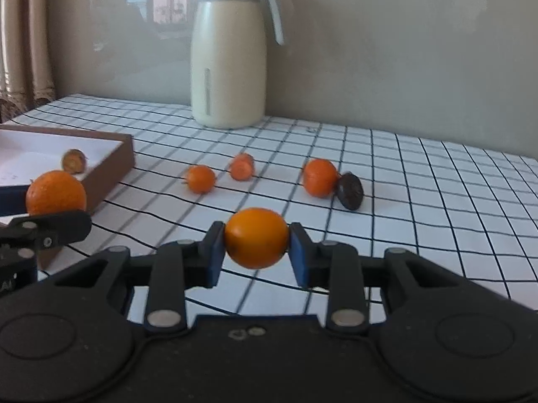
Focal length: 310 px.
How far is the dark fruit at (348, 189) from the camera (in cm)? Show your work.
Physical size ≈ 4.1 cm
Edge pixels: (341, 175), (358, 208)
Apparent size = sqrt((358 - 341)^2 + (208 - 175)^2) = 37 px
Depth = focal length * physical size / apparent size = 310 * 4.1 / 37 = 34.4 cm
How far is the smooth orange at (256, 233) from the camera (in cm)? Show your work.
Physical size ≈ 2.8 cm
Edge pixels: (256, 207), (256, 268)
Apparent size = 268 - 207 = 61 px
Depth = focal length * physical size / apparent size = 310 * 2.8 / 61 = 14.2 cm
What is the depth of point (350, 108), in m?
0.582
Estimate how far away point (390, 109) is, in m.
0.557
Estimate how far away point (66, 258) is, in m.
0.245
